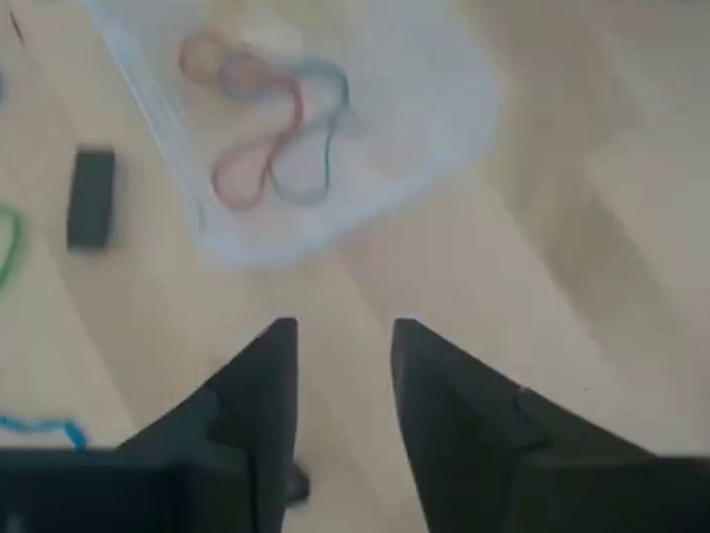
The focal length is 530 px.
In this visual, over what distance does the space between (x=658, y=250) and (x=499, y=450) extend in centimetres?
27.4

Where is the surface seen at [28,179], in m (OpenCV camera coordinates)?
(-0.190, -0.051, 0.289)

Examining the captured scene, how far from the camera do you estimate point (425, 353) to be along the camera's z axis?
9.3 cm

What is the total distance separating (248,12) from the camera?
308 millimetres

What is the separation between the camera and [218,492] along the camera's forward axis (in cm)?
4.1

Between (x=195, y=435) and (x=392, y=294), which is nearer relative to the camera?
(x=195, y=435)

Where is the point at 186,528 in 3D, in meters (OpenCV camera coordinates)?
(-0.011, 0.017, 0.034)

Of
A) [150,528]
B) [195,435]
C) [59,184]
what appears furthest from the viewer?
[59,184]

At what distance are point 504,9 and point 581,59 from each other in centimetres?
5.2

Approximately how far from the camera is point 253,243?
0.948 feet

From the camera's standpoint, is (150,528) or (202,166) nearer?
(150,528)

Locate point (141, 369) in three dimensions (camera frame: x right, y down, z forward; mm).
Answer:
(-116, 56, 277)

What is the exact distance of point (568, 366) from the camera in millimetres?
289

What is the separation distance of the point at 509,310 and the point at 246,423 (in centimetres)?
24.6

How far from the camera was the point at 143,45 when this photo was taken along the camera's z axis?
0.303m

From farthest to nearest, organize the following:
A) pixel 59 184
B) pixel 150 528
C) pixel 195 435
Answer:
1. pixel 59 184
2. pixel 195 435
3. pixel 150 528

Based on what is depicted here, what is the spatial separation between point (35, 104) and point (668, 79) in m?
0.363

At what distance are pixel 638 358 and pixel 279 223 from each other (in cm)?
19.9

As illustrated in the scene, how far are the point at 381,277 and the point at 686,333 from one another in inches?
6.24

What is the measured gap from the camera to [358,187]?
0.970ft

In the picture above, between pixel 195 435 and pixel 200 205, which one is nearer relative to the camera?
pixel 195 435

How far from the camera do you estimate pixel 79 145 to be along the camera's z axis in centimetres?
29.4

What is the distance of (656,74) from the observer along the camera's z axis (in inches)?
12.39
